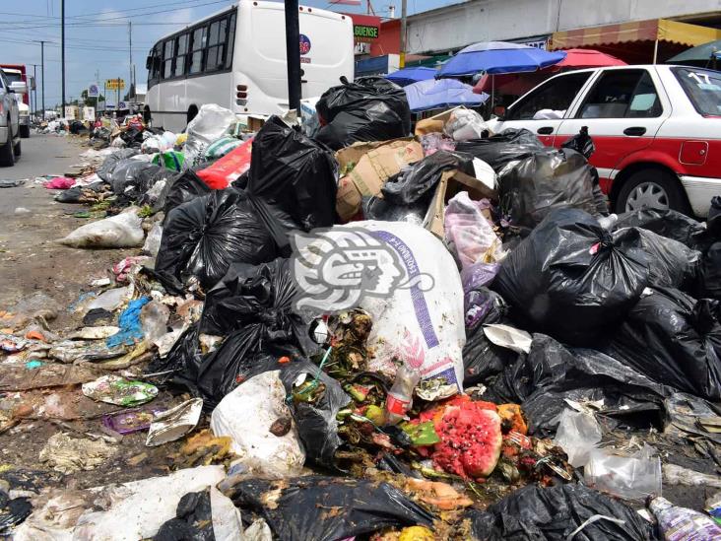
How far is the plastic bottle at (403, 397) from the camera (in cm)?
238.5
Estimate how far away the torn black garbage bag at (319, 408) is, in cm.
215.0
